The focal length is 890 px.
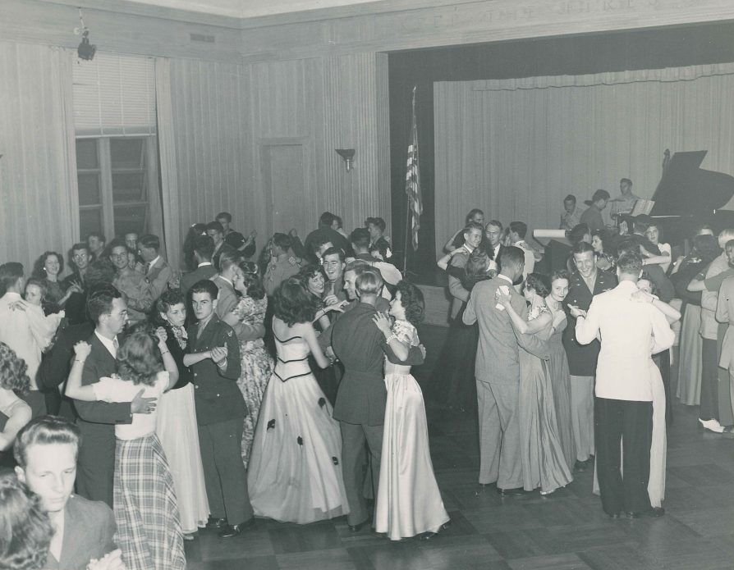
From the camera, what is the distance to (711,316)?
691 centimetres

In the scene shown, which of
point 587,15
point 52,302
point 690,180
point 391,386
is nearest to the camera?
point 391,386

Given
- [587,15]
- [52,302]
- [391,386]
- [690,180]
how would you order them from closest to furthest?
[391,386], [52,302], [587,15], [690,180]

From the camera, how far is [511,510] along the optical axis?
571cm

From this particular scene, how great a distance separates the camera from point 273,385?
5533mm

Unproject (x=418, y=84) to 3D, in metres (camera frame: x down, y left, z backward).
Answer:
(-2.91, -0.74, -12.80)

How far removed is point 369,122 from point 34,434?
958 centimetres

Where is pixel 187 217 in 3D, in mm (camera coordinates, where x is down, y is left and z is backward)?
(-905, 2411, -11855)

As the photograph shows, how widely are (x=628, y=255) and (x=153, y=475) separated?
2988 millimetres

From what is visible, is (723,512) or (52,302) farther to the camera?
(52,302)

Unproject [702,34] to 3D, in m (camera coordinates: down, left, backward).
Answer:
(-3.18, -4.26, -11.28)

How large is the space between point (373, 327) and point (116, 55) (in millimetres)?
7157

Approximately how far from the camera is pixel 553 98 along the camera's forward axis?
14.4 meters

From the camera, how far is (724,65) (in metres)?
12.5

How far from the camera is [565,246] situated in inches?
361

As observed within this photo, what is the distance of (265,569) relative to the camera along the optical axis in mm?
4921

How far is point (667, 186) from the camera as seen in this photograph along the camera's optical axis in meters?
13.4

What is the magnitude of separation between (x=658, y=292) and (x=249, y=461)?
3109mm

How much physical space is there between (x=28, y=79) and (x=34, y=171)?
3.28 feet

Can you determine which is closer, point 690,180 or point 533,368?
point 533,368

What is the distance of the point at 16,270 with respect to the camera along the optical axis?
6.05 m

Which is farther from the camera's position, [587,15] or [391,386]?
[587,15]

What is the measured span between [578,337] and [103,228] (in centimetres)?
736
